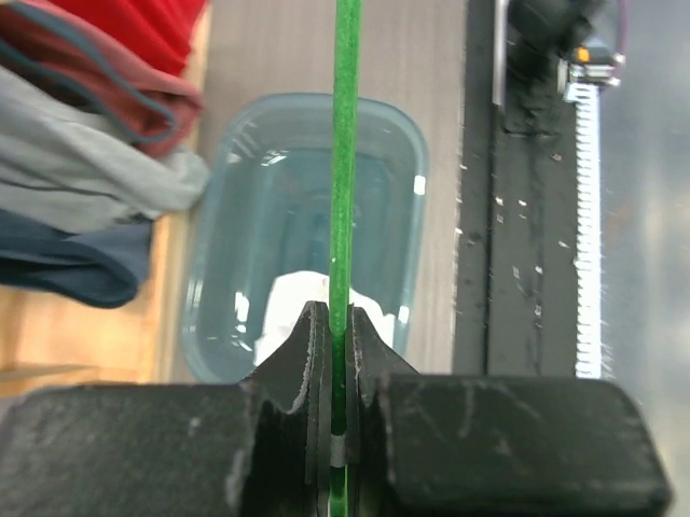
1. Not the pixel distance, the real one: how far is the point at column 352, row 147 from the point at column 518, row 373? Roughly is fine.
About 469 millimetres.
2. bin visible? (Y/N)
Y.
3. Depth estimate for the point at column 343, row 74, please. Roughly is fine.
About 101 millimetres.
